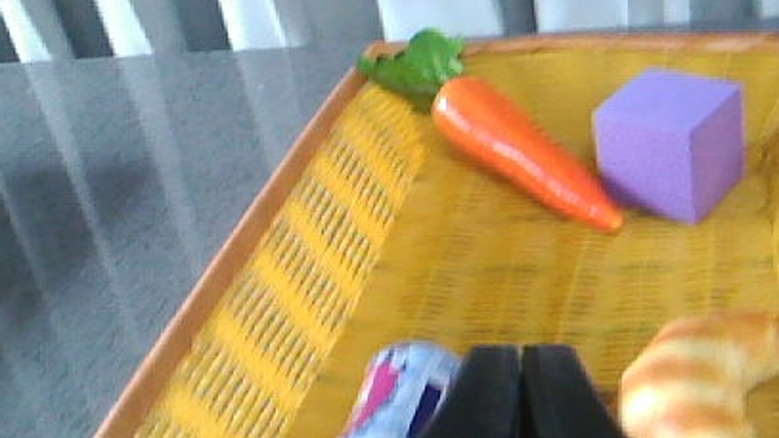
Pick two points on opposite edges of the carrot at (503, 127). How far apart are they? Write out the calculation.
Real size: about 4.0 cm
Edges: (475, 161), (519, 108)
Apparent size = sqrt((519 - 475)^2 + (161 - 108)^2) = 69 px
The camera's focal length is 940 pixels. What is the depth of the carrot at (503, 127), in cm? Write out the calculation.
Depth = focal length * real size / apparent size = 940 * 4.0 / 69 = 54.5 cm
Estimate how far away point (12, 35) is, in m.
0.833
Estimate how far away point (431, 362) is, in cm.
37.5
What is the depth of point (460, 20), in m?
0.793
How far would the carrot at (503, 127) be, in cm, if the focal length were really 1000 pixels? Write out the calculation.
Depth = focal length * real size / apparent size = 1000 * 4.0 / 69 = 58.0 cm
